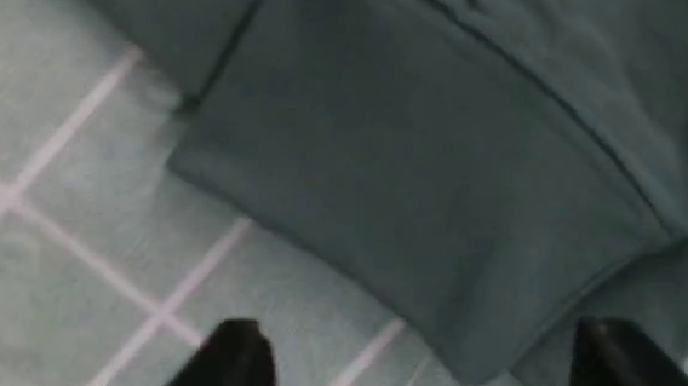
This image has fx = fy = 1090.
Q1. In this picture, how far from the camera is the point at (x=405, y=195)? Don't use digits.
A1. two hundred thirty-seven millimetres

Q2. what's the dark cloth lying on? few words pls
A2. On a surface with pale grid lines

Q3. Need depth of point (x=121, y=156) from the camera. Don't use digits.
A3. two hundred thirty-seven millimetres

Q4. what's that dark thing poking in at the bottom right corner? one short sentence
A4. It looks like one of the gripper's black finger tips.

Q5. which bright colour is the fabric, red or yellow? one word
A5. Neither

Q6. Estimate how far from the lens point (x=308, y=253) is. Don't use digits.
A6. two hundred thirty-eight millimetres

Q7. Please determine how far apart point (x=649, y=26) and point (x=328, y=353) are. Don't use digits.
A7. one hundred millimetres

